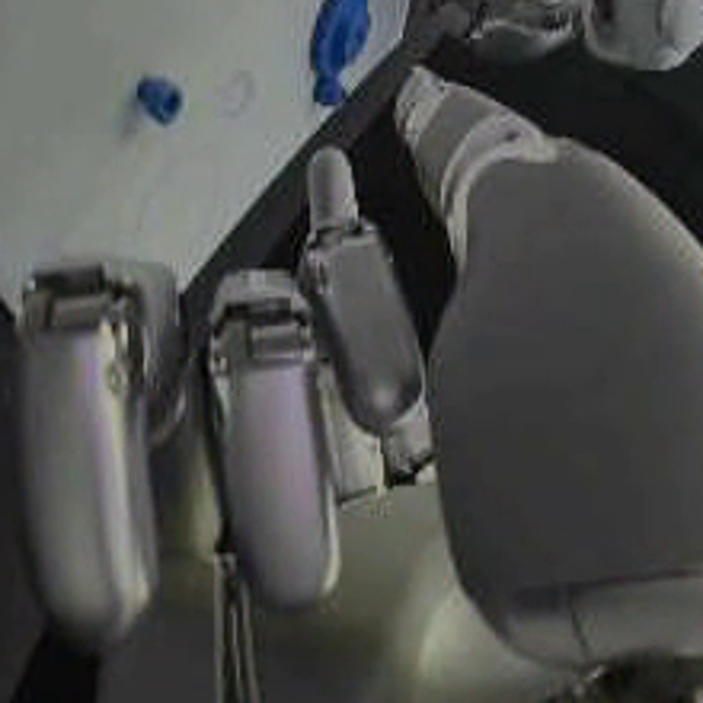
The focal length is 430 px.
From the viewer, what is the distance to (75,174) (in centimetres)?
13.5

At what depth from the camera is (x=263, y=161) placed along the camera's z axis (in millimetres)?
285

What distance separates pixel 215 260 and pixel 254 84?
0.10m

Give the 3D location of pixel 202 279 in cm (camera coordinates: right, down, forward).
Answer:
(-10.1, -3.5, 28.6)

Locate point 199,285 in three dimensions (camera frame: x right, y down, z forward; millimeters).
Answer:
(-102, -31, 284)

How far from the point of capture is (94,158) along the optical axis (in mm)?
141

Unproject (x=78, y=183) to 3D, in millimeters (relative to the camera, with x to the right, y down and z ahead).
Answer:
(-102, -42, 139)

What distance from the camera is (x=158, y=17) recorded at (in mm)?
131

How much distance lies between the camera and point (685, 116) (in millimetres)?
1399

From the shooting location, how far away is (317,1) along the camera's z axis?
23.4 centimetres

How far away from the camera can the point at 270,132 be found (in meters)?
0.27

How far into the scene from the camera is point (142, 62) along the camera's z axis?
137mm

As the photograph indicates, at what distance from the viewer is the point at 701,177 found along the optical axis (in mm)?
1258
